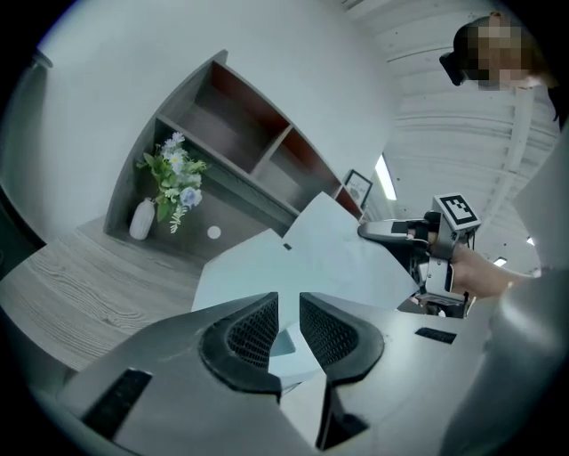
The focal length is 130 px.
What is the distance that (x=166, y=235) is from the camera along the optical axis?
1.231 feet

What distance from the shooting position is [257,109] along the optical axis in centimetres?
34.2

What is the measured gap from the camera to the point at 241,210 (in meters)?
0.49

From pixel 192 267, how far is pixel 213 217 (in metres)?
0.19

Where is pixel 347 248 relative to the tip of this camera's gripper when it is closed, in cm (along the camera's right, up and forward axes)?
(8.7, 1.8, 9.6)

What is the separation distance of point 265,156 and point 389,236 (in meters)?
0.36

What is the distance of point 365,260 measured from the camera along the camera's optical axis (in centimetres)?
18.6

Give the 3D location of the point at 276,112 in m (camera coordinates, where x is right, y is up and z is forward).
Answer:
(-0.037, 0.340, 0.327)

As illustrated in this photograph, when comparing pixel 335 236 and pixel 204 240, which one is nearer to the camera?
pixel 335 236

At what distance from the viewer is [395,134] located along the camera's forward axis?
141.1cm

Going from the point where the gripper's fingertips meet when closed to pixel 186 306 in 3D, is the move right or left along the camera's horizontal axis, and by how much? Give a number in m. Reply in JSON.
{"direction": "left", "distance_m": 0.243}

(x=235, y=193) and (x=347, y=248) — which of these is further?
(x=235, y=193)

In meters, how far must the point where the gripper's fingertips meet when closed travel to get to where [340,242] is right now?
0.13

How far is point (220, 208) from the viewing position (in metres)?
0.45

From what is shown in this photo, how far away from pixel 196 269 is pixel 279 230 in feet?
1.22

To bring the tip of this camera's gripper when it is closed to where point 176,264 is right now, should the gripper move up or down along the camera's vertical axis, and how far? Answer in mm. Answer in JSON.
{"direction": "down", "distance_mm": 64}

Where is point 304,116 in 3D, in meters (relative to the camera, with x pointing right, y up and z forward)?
(0.069, 0.478, 0.480)

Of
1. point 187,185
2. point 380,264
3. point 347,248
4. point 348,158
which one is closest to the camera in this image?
point 380,264

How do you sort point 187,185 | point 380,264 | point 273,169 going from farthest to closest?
point 273,169, point 187,185, point 380,264

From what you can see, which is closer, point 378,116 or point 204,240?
point 204,240

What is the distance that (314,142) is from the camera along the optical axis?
546 millimetres

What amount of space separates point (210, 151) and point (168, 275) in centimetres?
34.2

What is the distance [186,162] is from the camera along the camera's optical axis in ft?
0.83

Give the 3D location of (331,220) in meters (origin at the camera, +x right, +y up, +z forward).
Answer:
(0.074, 0.011, 0.225)

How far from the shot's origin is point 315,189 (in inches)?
24.83

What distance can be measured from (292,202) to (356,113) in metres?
0.69

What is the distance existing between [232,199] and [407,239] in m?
0.50
